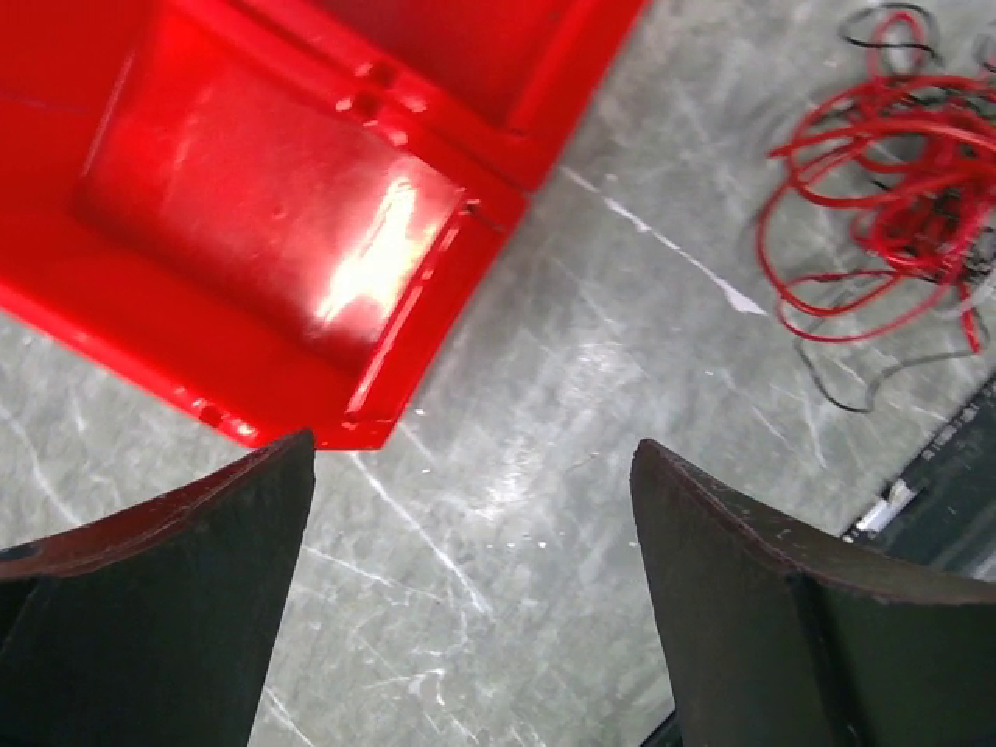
What distance lies between the red tray at pixel (243, 221) and the tips of the gripper?
Roughly 0.173 m

